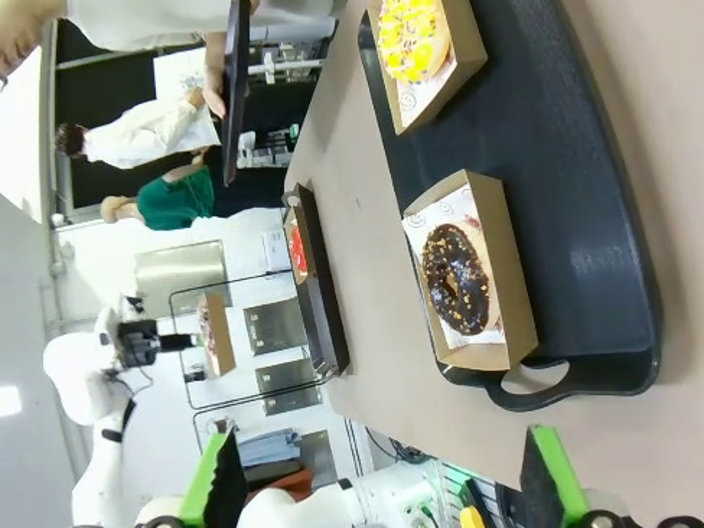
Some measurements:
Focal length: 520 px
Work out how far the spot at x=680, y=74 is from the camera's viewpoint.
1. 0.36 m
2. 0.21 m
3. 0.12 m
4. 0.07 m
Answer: 2. 0.21 m
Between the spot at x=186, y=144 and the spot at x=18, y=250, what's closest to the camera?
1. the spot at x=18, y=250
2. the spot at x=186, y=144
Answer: 2. the spot at x=186, y=144
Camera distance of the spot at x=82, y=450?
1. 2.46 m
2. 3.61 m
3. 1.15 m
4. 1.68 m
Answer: 2. 3.61 m
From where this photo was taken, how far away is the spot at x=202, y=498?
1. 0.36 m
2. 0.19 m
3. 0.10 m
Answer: 3. 0.10 m
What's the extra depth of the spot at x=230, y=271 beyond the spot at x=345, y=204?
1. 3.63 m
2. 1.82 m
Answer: 1. 3.63 m
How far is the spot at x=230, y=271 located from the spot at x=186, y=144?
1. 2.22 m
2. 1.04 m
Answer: 1. 2.22 m
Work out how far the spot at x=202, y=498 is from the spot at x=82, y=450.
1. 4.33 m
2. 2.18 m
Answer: 1. 4.33 m
